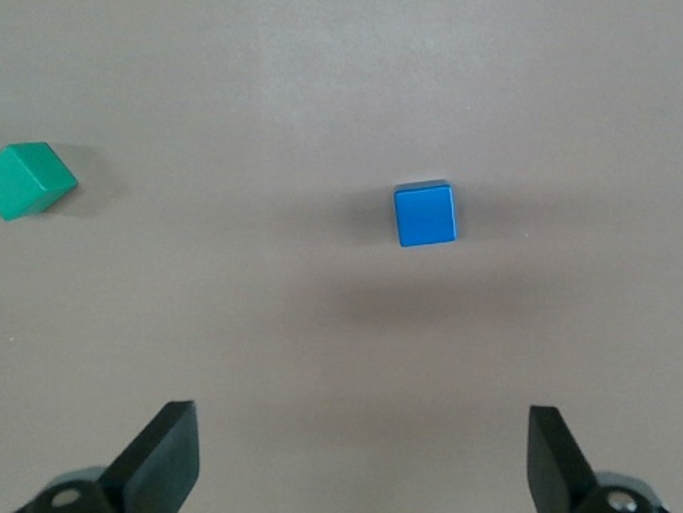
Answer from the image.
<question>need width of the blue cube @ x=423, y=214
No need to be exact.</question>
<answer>Approximately 5 cm</answer>
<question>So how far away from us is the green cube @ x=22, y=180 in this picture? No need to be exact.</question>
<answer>Approximately 47 cm</answer>
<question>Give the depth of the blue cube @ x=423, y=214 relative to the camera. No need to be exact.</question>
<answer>Approximately 49 cm</answer>
